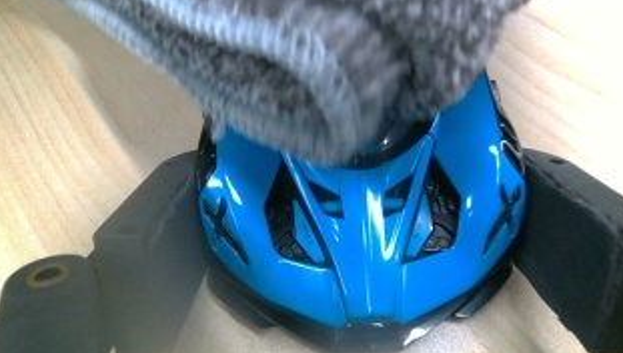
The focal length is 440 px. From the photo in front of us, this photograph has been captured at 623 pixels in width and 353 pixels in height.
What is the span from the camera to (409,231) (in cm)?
7.3

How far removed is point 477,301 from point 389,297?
0.090 feet

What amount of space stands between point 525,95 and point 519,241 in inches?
2.27

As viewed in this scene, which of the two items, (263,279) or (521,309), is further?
(521,309)

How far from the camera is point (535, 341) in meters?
0.094

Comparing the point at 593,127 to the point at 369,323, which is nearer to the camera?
the point at 369,323

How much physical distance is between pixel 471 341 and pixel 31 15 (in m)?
0.164

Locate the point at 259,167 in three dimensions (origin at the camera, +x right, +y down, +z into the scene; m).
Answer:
(-0.009, -0.002, 0.076)

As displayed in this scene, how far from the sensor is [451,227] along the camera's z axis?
0.243ft

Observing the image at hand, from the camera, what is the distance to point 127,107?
0.410 feet

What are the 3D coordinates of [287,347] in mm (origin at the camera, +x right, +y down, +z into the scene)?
(-5, 36, 95)

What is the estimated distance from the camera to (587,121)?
0.389 feet

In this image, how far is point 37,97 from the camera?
0.128 metres

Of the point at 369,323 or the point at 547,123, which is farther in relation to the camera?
the point at 547,123

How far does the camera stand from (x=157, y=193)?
74 millimetres

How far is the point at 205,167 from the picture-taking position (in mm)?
77

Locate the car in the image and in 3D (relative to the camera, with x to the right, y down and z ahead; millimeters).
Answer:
(361,223), at (8, 8, 73)

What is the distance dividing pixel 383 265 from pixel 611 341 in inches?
1.40
